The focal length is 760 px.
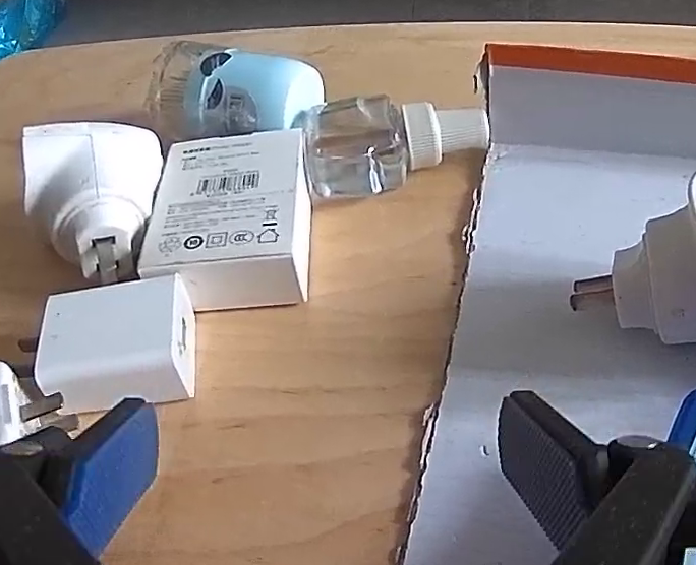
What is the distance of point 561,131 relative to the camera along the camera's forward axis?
0.30m

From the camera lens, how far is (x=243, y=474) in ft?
0.74

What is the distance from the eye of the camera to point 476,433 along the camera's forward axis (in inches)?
8.74

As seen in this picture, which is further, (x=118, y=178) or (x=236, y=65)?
(x=236, y=65)

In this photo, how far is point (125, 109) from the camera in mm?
376

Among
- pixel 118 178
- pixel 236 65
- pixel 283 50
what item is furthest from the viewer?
pixel 283 50

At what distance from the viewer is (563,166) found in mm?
295

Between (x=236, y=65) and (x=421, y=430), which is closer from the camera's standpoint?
(x=421, y=430)

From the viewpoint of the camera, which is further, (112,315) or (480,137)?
(480,137)

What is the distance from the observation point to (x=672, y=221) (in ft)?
0.69

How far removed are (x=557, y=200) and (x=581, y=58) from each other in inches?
2.21

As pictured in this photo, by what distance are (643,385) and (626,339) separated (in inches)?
0.72

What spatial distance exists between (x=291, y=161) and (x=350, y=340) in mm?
75

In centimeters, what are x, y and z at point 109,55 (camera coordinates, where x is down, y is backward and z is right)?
(-13.3, -42.0, -14.1)

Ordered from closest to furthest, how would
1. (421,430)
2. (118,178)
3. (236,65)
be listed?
(421,430)
(118,178)
(236,65)

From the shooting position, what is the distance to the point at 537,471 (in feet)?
0.36

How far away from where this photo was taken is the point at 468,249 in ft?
0.90

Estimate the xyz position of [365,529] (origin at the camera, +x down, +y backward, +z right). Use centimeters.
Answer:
(7.0, -20.8, 0.5)

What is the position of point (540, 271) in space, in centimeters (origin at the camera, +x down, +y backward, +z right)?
(-0.3, -26.1, 6.7)

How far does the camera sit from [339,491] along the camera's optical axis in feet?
0.71

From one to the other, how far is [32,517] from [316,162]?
0.23 meters

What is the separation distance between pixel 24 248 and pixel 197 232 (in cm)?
9.9

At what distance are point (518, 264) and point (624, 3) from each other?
1032 mm
